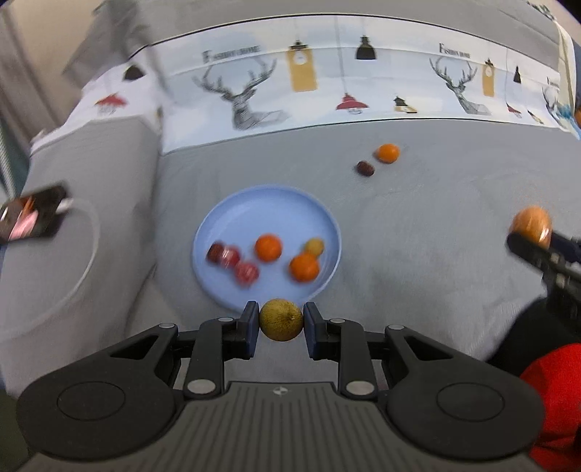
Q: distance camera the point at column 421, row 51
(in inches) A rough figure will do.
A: 20 in
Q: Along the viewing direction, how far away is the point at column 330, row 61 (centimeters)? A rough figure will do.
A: 54 cm
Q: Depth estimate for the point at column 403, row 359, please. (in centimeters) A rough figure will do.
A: 7 cm
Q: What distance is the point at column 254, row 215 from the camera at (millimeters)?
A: 408 mm
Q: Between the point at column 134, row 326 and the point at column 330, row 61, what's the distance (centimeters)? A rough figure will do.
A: 67 cm
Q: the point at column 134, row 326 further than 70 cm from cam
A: Nope
